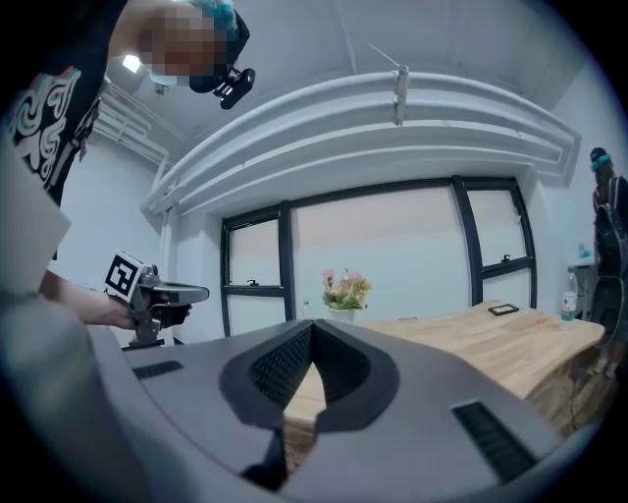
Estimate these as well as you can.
- What's the depth to the flowers near (x=346, y=290)?
A) 1.2 ft B) 1.9 ft C) 0.5 ft D) 0.8 ft
- A) 1.2 ft
- Estimate how far from the lens the spot at (x=339, y=218) is.
A) 4.5 ft B) 8.4 ft
- A) 4.5 ft
- Which sits closer to the camera, the spot at (x=346, y=168) or the spot at (x=220, y=277), in this frame?
A) the spot at (x=220, y=277) B) the spot at (x=346, y=168)
- B) the spot at (x=346, y=168)
- please estimate depth for the spot at (x=216, y=273)
A) 5.1 ft B) 15.6 ft C) 7.4 ft D) 10.8 ft
- A) 5.1 ft
